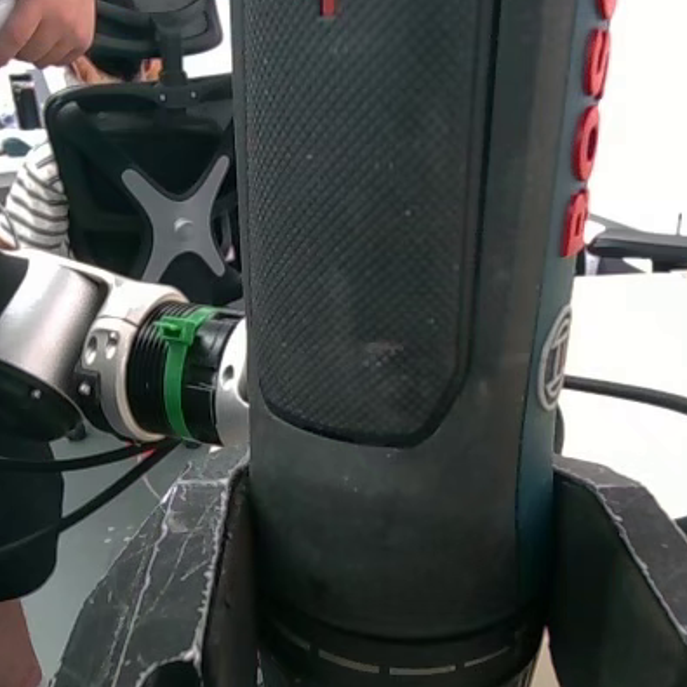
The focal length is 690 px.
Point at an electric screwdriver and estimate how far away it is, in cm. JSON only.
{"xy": [420, 112], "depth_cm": 5.7}
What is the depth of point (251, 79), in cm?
6.4
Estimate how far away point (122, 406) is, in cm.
27.1
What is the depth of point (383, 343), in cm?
6.4
